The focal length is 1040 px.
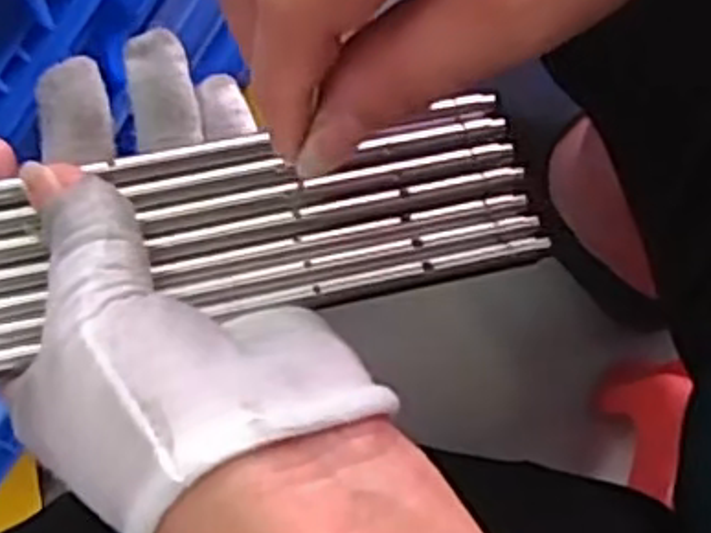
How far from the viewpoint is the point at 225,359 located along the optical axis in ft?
0.768

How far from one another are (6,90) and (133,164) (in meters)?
0.147

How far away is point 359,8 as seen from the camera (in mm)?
222

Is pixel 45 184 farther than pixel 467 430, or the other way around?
pixel 467 430

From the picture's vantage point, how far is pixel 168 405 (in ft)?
0.721

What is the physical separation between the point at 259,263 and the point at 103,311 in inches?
2.42

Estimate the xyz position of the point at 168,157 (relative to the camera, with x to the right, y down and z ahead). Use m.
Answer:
(-0.053, -0.031, 0.289)

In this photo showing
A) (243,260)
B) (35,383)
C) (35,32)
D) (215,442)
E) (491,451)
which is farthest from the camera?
(491,451)

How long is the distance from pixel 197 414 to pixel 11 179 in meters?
0.099

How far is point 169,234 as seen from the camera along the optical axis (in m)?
0.285

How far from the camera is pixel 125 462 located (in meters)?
0.220

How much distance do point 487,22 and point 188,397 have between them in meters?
0.104

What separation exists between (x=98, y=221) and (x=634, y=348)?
20.67 inches

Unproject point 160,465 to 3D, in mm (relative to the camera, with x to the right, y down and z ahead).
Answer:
(-41, 42, 215)

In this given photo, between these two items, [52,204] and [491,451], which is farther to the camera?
[491,451]

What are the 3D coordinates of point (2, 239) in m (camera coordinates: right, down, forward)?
(-0.095, -0.007, 0.273)

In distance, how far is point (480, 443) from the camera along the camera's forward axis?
690mm

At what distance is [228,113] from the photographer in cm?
30.5

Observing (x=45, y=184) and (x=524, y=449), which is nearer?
(x=45, y=184)

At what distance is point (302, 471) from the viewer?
226mm

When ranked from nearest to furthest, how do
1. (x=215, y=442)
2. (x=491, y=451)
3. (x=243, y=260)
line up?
1. (x=215, y=442)
2. (x=243, y=260)
3. (x=491, y=451)

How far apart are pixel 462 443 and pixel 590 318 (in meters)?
0.123

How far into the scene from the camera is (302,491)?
8.82 inches
